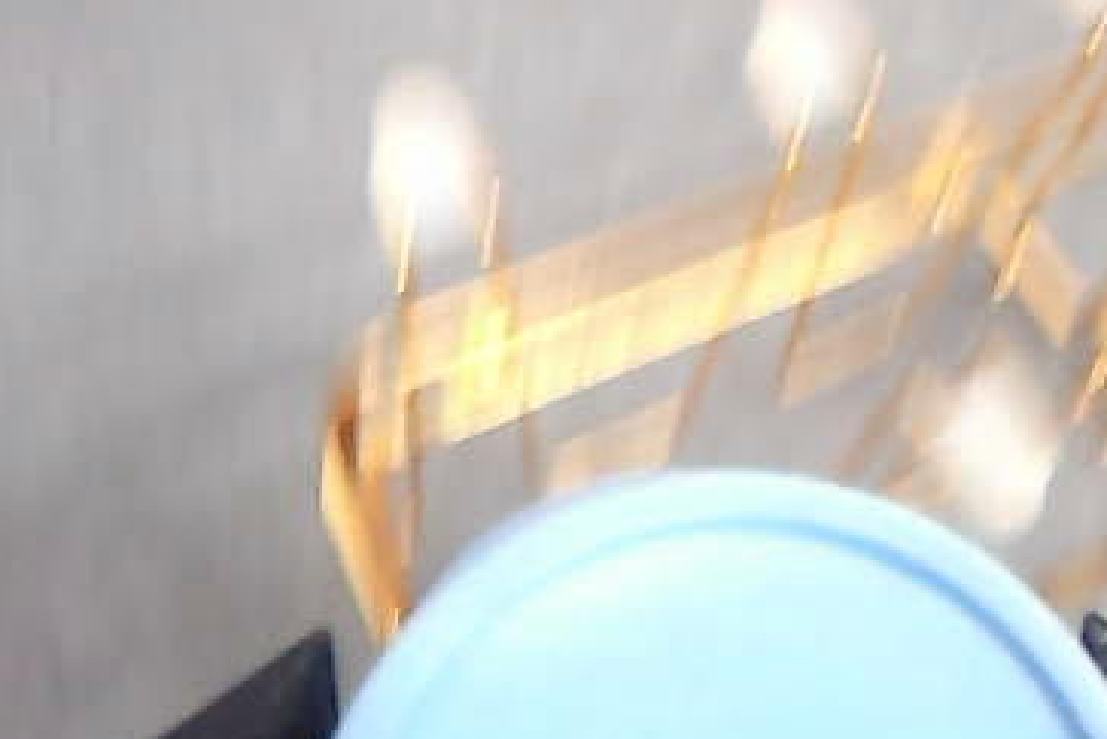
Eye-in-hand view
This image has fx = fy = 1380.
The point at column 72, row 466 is 0 millimeters above the table.
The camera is 383 millimeters above the table.
